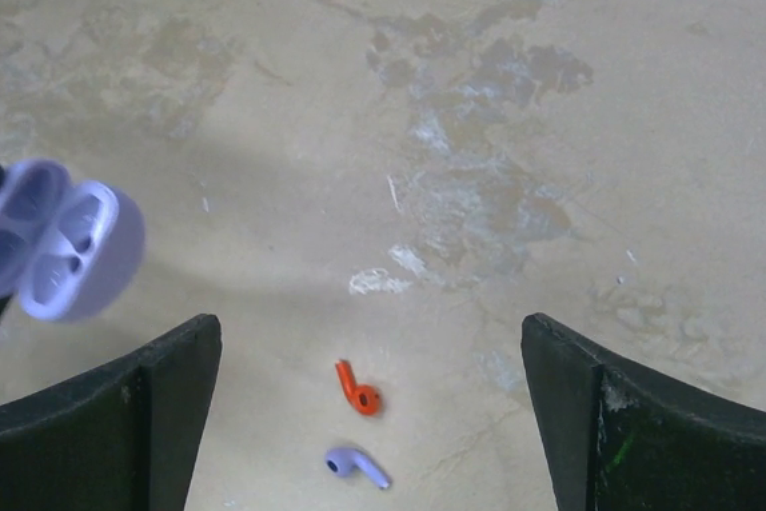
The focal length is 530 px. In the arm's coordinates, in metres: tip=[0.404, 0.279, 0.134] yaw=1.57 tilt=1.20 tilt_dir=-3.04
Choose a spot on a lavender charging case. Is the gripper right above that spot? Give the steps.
Lavender charging case: pixel (55, 243)
Where the gripper would land: (432, 368)
Offset right in the picture ≈ -0.101 m
Offset up in the picture ≈ 0.029 m
Picture right, in the arm's axes = (cos(yaw), sin(yaw)) = (cos(1.57), sin(1.57)) = (0.001, 1.000)
Picture up, in the arm's axes = (-sin(yaw), cos(yaw)) = (-1.000, 0.001)
Move = offset right × picture right + offset up × picture up = -0.101 × (0.001, 1.000) + 0.029 × (-1.000, 0.001) = (-0.029, -0.101) m
New position = tip + move = (0.404, 0.279) + (-0.029, -0.101) = (0.375, 0.178) m
Length of the move = √((-0.029)² + (-0.101)²) = 0.105 m
Lined up (within 0.02 m)? 0.105 ≥ 0.02, so no
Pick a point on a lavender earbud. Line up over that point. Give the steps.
Lavender earbud: pixel (340, 459)
Where the gripper would land: (432, 368)
Offset right in the picture ≈ -0.042 m
Offset up in the picture ≈ -0.043 m
Picture right, in the arm's axes = (cos(yaw), sin(yaw)) = (cos(1.57), sin(1.57)) = (0.001, 1.000)
Picture up, in the arm's axes = (-sin(yaw), cos(yaw)) = (-1.000, 0.001)
Move = offset right × picture right + offset up × picture up = -0.042 × (0.001, 1.000) + (-0.043) × (-1.000, 0.001) = (0.043, -0.042) m
New position = tip + move = (0.404, 0.279) + (0.043, -0.042) = (0.447, 0.237) m
Length of the move = √(0.043² + (-0.042)²) = 0.060 m
Lined up to begin with (within 0.02 m)? 0.060 ≥ 0.02, so no
